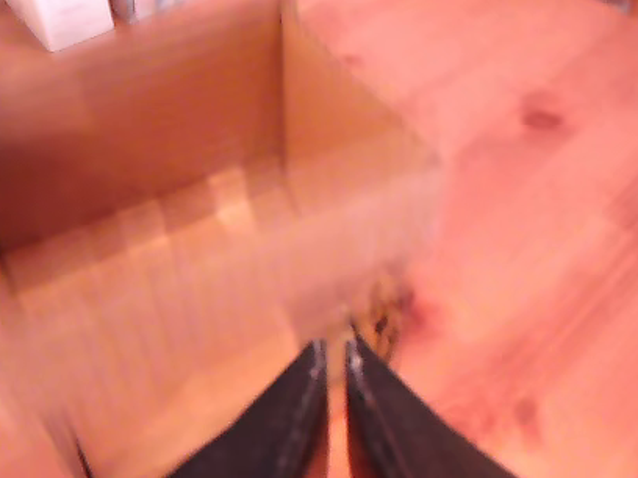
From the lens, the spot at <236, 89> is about 36.6 centimeters away.
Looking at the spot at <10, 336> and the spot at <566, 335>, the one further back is the spot at <566, 335>.
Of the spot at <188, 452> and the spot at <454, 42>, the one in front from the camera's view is the spot at <188, 452>.
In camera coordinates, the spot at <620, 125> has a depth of 48.6 centimeters.
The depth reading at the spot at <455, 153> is 46.9 centimeters.
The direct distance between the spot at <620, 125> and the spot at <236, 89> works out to 27.6 centimeters.
